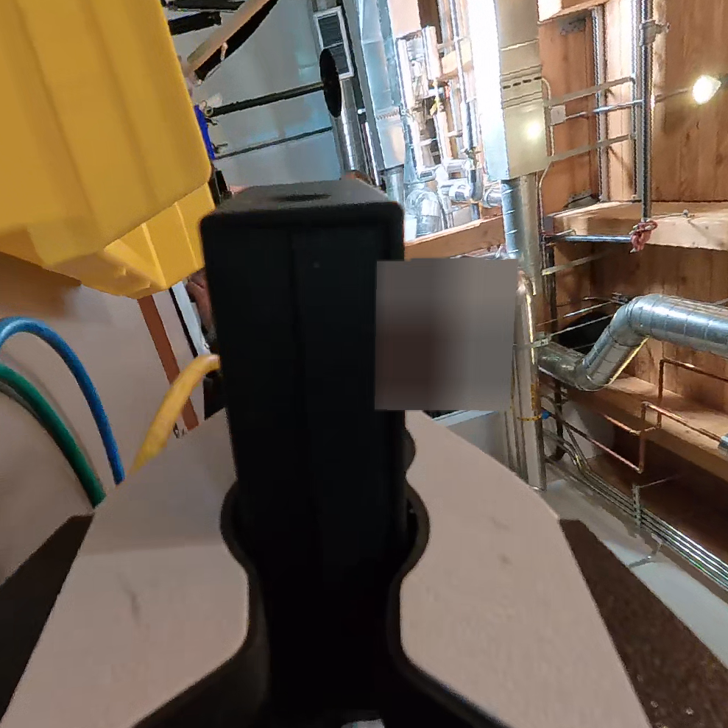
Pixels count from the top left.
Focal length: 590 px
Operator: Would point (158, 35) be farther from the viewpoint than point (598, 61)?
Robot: Nope.
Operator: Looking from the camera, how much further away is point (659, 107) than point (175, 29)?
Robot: Just about 1.24 metres.
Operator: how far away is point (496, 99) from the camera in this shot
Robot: About 3.72 metres from the camera.
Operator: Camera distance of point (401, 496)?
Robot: Approximately 0.09 metres.
